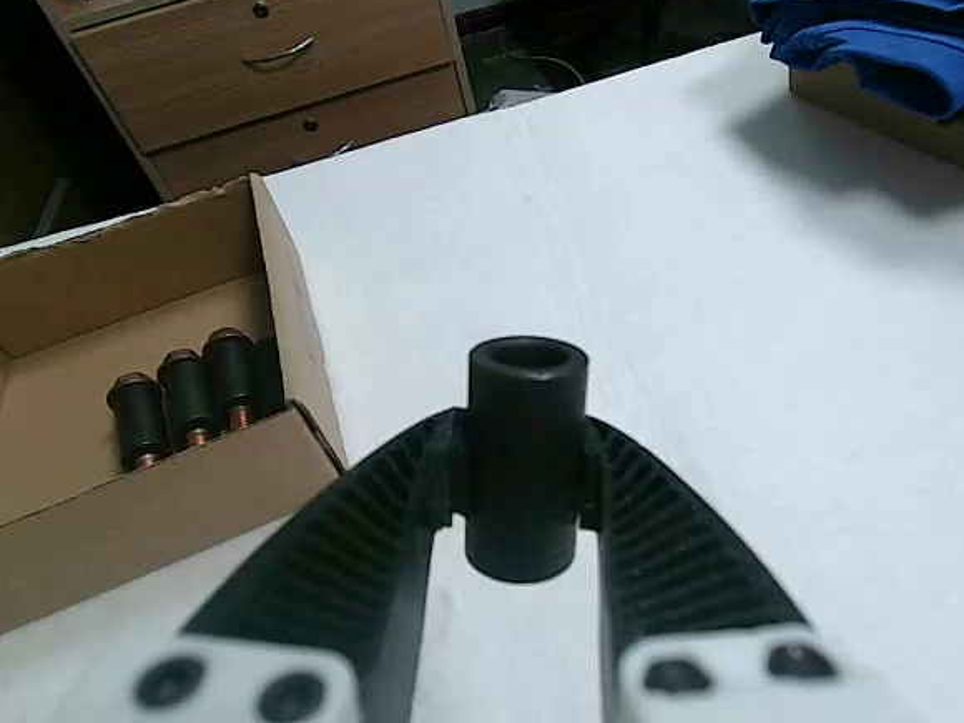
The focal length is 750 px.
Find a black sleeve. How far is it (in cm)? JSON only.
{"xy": [527, 454], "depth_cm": 12.9}
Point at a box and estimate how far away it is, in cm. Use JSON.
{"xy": [285, 266], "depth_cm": 29.8}
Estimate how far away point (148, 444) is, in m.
0.28
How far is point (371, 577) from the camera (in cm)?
9.2
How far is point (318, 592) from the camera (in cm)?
8.9
